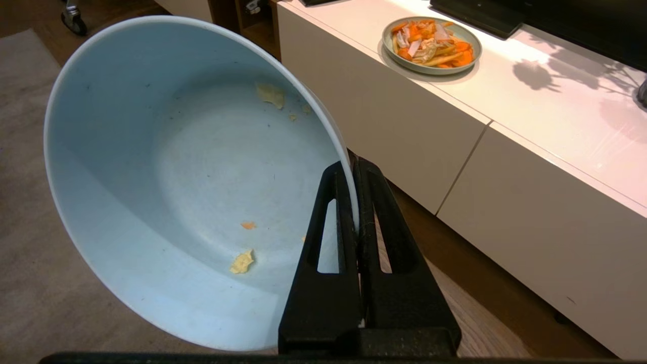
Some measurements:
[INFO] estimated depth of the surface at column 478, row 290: 79.8 cm
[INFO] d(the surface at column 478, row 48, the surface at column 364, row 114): 27.3 cm
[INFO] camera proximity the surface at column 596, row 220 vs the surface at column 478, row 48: The surface at column 596, row 220
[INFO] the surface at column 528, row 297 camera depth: 79.0 cm
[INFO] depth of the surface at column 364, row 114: 78.5 cm
